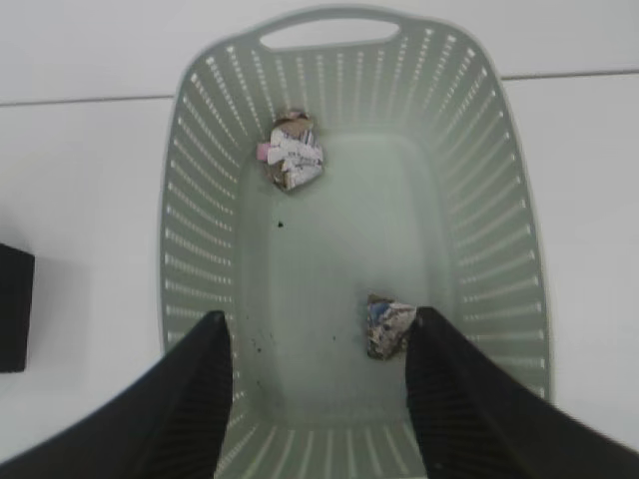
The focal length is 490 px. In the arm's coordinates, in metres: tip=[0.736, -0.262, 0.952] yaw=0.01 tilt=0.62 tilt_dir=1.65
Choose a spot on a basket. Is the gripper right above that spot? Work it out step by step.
Basket: at (415, 217)
Where the gripper would land: (326, 318)
Gap right in the picture: about 0.056 m
Gap up in the picture: about 0.060 m
Picture right, in the arm's axes = (cos(yaw), sin(yaw)) = (cos(0.01), sin(0.01)) = (1.000, 0.010)
Picture up, in the arm's axes = (-sin(yaw), cos(yaw)) = (-0.010, 1.000)
Move = gap right * picture right + gap up * picture up = 0.056 * (1.000, 0.010) + 0.060 * (-0.010, 1.000) = (0.055, 0.061) m
Goal = tip + move = (0.736, -0.262) + (0.055, 0.061) = (0.791, -0.201) m
Distance to move = sqrt(0.055^2 + 0.061^2) = 0.082 m
Lined up (within 0.02 m)? 0.082 >= 0.02, so no
